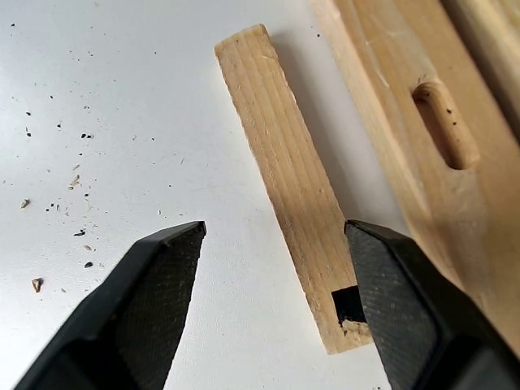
Width across the short crossbar @ (x=284, y=179), please.
(A) 2.8 centimeters
(B) 4.0 centimeters
A
Tell me the actual length of the short crossbar @ (x=284, y=179).
(A) 7.3 centimeters
(B) 15.9 centimeters
B
How far from the camera would you say the short crossbar @ (x=284, y=179) is?
(A) 11.6 centimeters
(B) 23.1 centimeters
(C) 46.2 centimeters
A
